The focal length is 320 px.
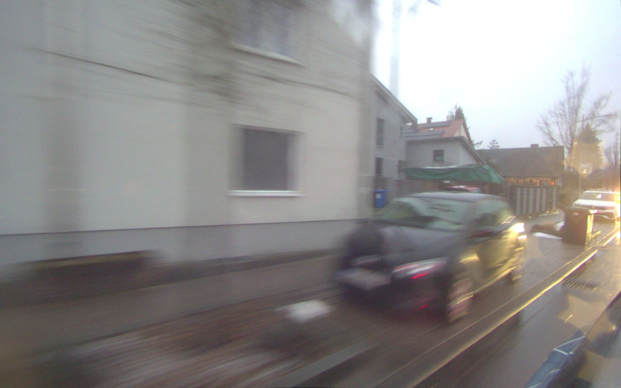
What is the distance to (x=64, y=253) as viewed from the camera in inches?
192

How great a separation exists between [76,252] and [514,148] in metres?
60.2

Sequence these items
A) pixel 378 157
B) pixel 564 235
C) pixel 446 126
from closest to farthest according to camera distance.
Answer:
pixel 564 235 → pixel 378 157 → pixel 446 126

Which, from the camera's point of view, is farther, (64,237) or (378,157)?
(378,157)

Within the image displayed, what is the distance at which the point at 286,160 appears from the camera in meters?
6.99

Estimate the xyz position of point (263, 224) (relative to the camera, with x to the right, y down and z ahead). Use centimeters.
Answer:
(-88, 68, 663)

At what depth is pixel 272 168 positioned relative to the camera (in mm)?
6822

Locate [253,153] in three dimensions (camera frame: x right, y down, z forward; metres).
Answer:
(-1.10, -0.74, 6.62)

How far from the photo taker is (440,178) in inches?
709

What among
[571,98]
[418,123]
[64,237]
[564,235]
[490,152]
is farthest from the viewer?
[490,152]

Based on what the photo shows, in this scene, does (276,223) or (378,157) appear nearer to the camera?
(276,223)

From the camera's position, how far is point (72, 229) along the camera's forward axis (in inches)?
196

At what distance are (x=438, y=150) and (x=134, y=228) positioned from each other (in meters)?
26.7

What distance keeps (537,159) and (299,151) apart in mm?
53371

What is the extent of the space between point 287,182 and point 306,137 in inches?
41.2

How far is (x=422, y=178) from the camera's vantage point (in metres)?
18.6

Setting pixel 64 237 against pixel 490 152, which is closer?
pixel 64 237

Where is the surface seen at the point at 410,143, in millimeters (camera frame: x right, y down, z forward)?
(9542, -4117, 29437)

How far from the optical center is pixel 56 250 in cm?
489

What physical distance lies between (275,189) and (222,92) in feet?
14.6

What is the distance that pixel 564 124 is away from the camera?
38.5 ft

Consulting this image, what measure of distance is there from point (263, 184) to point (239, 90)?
14.5 ft

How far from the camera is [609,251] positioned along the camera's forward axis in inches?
333
